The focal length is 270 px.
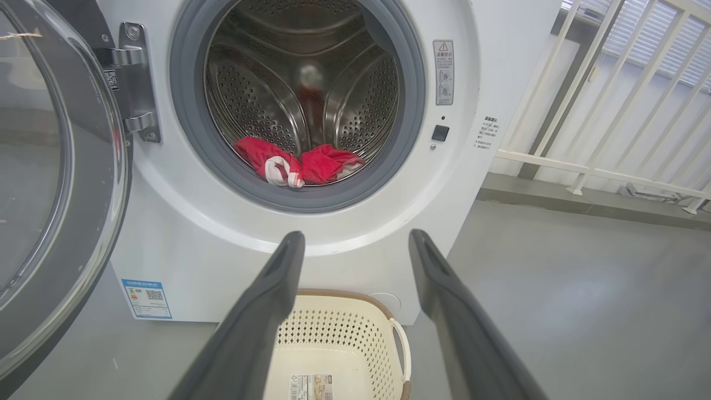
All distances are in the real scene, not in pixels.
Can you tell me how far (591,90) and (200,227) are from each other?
72.35 inches

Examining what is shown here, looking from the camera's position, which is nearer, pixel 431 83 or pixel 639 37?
pixel 431 83

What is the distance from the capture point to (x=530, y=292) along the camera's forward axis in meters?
0.88

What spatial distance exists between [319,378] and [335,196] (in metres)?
0.36

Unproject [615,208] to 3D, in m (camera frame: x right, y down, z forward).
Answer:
(1.521, -0.037, 1.526)

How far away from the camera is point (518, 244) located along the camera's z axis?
44.63 inches

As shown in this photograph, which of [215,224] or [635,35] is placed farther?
[635,35]

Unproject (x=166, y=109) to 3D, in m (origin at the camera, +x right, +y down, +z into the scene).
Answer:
(-0.253, -0.140, 0.350)

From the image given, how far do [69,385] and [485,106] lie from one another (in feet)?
2.69

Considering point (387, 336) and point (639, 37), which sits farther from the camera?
point (639, 37)

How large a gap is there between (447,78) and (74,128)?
0.41m

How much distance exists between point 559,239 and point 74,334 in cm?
168.2

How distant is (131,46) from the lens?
302 millimetres

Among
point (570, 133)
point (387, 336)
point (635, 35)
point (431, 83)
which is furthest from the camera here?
point (570, 133)

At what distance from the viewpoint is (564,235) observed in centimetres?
128.2

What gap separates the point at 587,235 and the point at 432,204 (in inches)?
53.13

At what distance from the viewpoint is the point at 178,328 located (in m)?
0.56

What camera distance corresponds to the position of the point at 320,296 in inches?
20.95

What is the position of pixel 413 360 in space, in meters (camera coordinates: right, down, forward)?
(0.129, 0.331, 0.606)

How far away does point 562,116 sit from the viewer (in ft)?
4.63

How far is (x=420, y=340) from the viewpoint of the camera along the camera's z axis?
652 millimetres

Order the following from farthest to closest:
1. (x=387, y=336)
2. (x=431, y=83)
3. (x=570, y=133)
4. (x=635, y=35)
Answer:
1. (x=570, y=133)
2. (x=635, y=35)
3. (x=387, y=336)
4. (x=431, y=83)

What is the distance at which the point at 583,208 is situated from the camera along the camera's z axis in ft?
4.98
